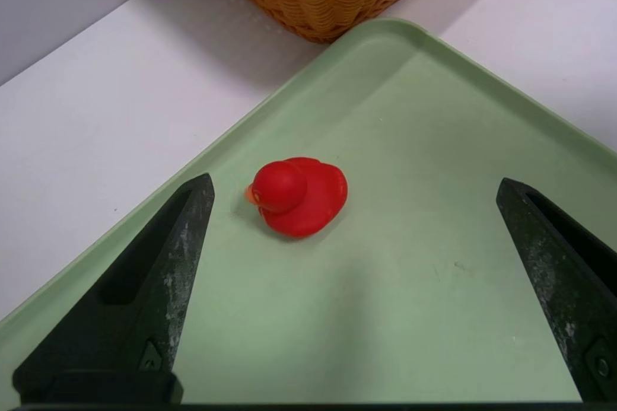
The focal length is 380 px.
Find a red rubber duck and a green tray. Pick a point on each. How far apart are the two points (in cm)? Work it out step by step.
Red rubber duck: at (297, 190), depth ≈ 19.4 cm
Green tray: at (381, 311), depth ≈ 20.3 cm
Gap across the image ≈ 7.7 cm
Depth gap = 20.3 − 19.4 = 0.9 cm
Distance = √(gap across the image² + depth gap²) = √(7.7² + 0.9²) = 7.8 cm
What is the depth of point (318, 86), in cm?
25.9
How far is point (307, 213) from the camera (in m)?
0.20
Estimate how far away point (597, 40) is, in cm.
26.2
